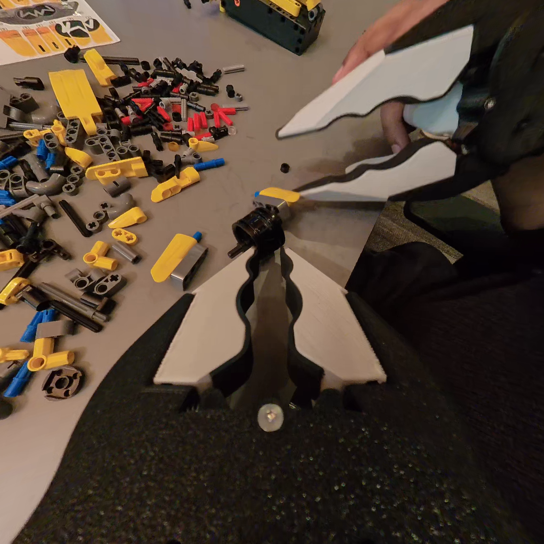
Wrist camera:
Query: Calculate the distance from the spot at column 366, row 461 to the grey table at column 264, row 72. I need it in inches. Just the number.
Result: 12.5
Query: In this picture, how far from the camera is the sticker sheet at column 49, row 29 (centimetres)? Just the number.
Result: 21.1
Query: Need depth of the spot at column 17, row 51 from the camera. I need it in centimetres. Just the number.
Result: 19.5
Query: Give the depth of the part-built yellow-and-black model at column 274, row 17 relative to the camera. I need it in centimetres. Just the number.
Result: 24.6
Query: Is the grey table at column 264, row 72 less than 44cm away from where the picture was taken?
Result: yep
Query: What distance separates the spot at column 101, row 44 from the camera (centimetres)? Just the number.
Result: 21.5
